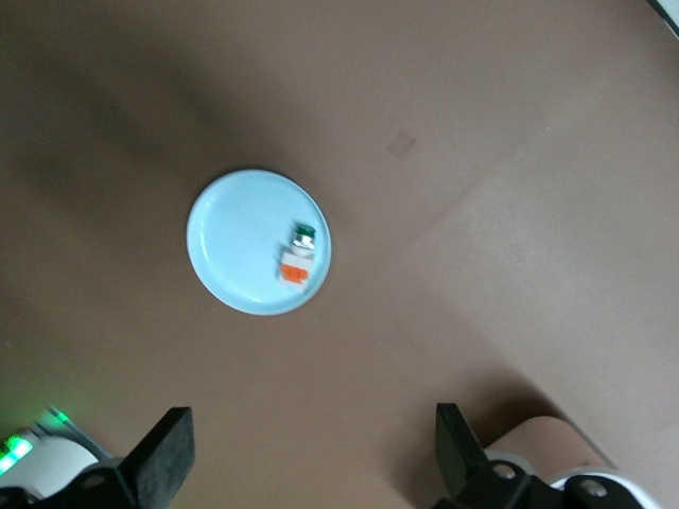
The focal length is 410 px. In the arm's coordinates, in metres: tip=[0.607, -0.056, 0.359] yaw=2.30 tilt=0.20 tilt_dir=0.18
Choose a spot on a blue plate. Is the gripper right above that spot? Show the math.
Blue plate: at (246, 214)
Spot straight below the gripper: (365, 234)
Error right in the picture ≈ -0.149 m
Error up in the picture ≈ 0.026 m
Picture right, in the arm's axes = (cos(yaw), sin(yaw)) = (cos(2.30), sin(2.30)) = (-0.666, 0.746)
Picture up, in the arm's axes = (-sin(yaw), cos(yaw)) = (-0.746, -0.666)
Move = error right · picture right + error up · picture up = -0.149 · (-0.666, 0.746) + 0.026 · (-0.746, -0.666) = (0.080, -0.128) m
Target = tip + move = (0.607, -0.056) + (0.080, -0.128) = (0.687, -0.184) m
Length of the move = √(0.080² + (-0.128)²) = 0.151 m
Lined up (within 0.02 m)? 0.151 ≥ 0.02, so no
